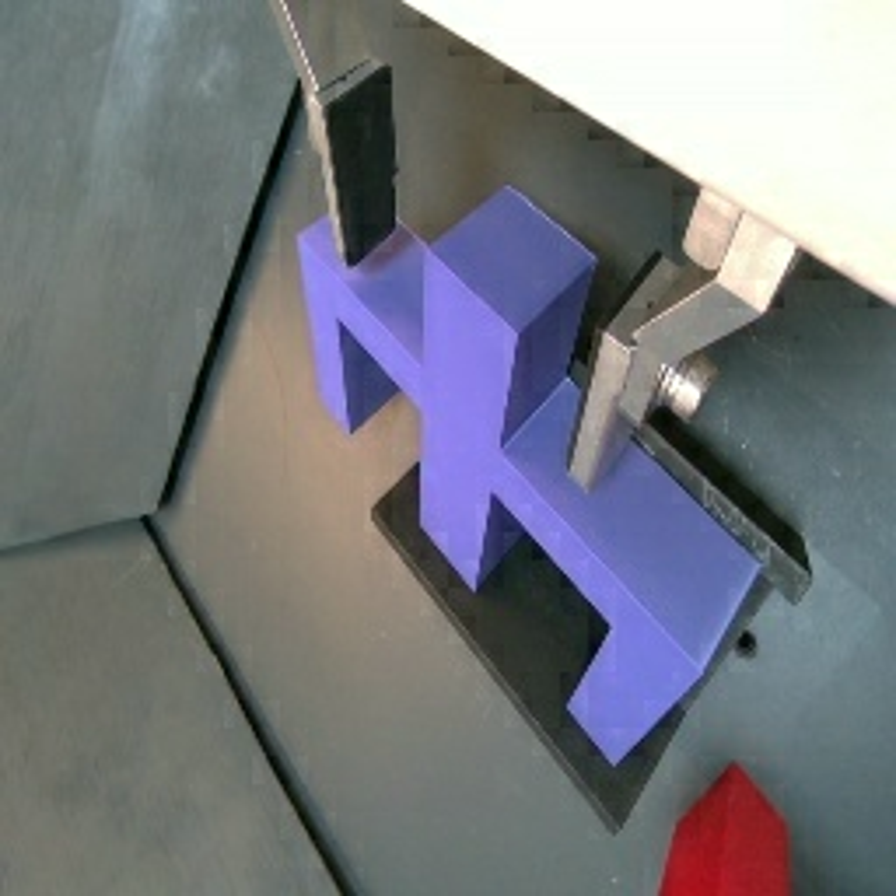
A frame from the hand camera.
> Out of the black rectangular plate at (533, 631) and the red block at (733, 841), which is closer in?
red block
